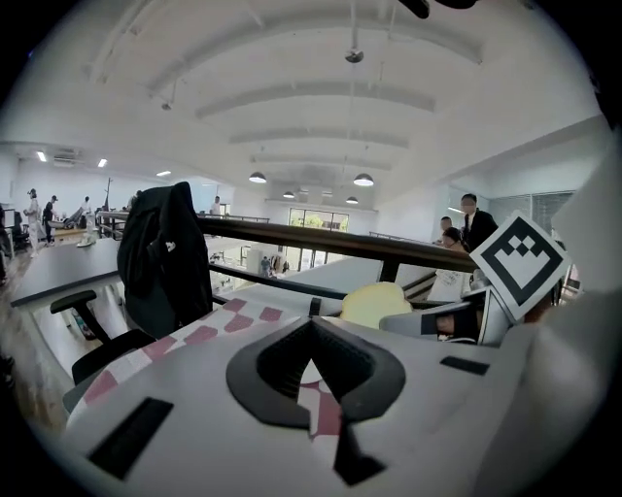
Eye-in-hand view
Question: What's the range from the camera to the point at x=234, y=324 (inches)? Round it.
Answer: It's 14 inches away.

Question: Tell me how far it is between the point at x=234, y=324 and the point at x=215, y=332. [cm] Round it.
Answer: roughly 6 centimetres

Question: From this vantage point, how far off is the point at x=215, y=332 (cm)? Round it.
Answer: It's roughly 31 centimetres from the lens.

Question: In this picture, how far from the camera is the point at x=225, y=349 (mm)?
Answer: 55 millimetres, roughly.

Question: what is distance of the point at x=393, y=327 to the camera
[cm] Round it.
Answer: 12 centimetres from the camera.

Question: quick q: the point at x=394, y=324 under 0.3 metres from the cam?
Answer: Yes.

